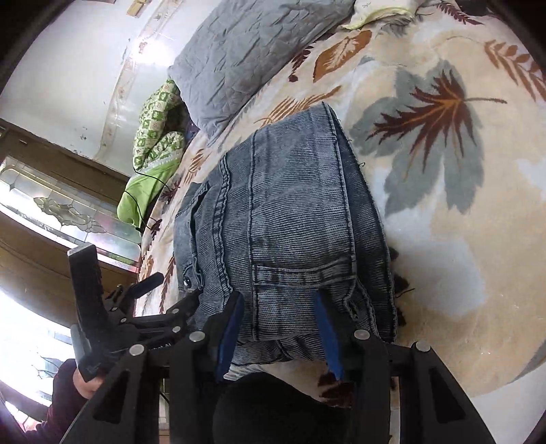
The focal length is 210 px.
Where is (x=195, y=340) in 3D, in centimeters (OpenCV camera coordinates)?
(-3.4, 4.1, 7.5)

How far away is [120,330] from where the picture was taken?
145 millimetres

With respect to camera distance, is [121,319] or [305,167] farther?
[121,319]

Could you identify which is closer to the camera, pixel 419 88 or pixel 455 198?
pixel 455 198

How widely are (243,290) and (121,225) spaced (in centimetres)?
128.5

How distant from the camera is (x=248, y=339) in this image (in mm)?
133

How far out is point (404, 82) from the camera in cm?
12.0

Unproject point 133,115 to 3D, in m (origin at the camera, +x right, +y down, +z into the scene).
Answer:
(-0.806, -0.704, 0.816)

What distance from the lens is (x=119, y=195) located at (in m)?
1.050

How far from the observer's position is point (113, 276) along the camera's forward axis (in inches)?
34.91

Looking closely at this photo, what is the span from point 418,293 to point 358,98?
0.166m

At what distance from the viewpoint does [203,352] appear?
0.072 meters

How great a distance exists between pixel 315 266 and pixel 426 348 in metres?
0.073

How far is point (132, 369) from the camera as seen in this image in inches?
2.11

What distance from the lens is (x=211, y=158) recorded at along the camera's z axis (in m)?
0.462

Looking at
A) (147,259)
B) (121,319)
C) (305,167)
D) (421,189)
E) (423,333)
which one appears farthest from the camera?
(147,259)

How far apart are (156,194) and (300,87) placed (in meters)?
0.638
